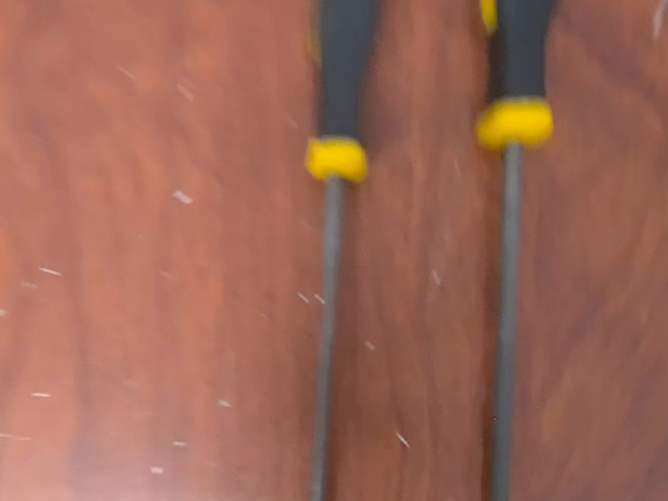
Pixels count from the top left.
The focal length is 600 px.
lens-to-point at (544,219) distance = 145 millimetres.
true distance the point at (193,362) to the point at (198,322) = 9 millimetres.
the point at (198,322) camera depth = 142 millimetres.
range to the point at (258,485) = 139 millimetres.
the point at (566,368) camera distance = 142 millimetres.
